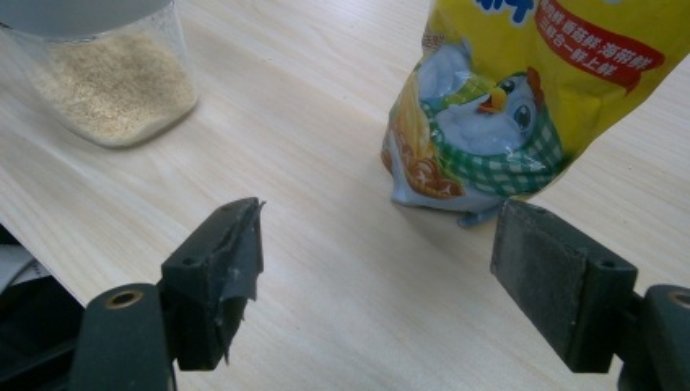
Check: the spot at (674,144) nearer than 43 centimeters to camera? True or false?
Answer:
true
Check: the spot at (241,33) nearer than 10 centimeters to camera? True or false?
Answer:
false
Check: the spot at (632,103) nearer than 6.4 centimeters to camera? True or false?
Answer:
false
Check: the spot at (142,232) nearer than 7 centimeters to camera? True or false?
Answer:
false
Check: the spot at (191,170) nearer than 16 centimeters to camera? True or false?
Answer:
false
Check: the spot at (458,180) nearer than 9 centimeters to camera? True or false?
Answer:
false
